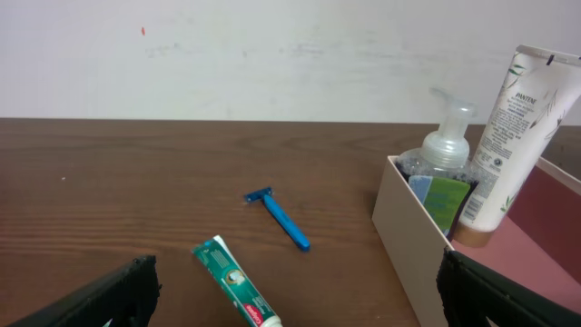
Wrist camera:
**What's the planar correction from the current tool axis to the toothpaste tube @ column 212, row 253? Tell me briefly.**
Move 79 millimetres to the left and 140 millimetres down.

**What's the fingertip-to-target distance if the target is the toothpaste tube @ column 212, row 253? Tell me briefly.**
It measures 225 millimetres.

